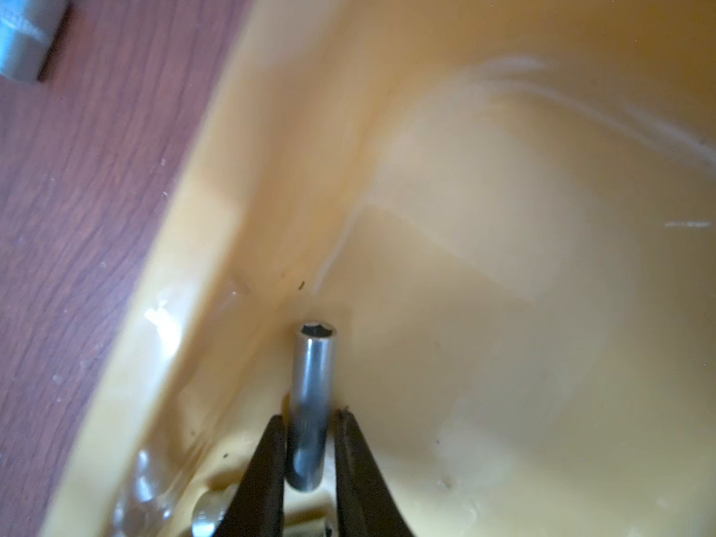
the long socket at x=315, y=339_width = 12 millimetres
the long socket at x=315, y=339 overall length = 48 millimetres
